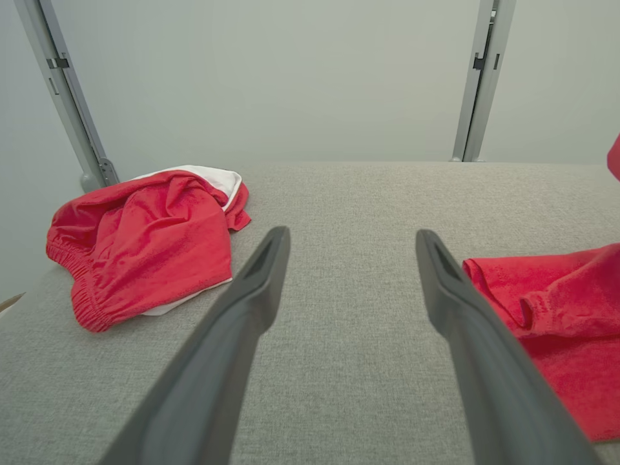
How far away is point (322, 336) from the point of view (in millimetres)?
233

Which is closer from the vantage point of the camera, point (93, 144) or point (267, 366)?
point (267, 366)

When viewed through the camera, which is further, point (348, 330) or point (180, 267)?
point (180, 267)

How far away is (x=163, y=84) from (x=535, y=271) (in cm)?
87.7

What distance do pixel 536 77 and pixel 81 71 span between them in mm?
1117

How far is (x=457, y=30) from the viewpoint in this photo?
26.28 inches

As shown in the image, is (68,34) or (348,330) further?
(68,34)

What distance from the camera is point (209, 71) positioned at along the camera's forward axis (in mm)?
773

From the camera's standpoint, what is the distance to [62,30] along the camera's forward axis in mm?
744

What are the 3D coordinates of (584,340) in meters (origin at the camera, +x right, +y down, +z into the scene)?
(0.189, 0.075, 0.196)

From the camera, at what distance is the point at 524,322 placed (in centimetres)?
19.6

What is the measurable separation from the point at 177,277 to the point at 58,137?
699 mm

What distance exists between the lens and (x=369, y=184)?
41.6 centimetres

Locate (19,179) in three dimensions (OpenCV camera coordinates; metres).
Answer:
(-0.562, -0.103, 0.639)

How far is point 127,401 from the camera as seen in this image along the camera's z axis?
21.1 cm

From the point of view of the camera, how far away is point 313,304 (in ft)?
0.838

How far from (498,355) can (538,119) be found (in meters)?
0.937

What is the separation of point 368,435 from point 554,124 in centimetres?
92.0

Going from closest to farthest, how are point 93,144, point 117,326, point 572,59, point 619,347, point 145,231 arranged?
point 619,347
point 117,326
point 145,231
point 572,59
point 93,144

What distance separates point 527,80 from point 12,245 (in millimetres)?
1166

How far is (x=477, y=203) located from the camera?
356 mm

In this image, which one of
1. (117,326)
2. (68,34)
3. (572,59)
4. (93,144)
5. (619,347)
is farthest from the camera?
(93,144)

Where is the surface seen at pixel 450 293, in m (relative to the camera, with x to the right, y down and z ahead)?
(0.036, 0.016, 0.077)
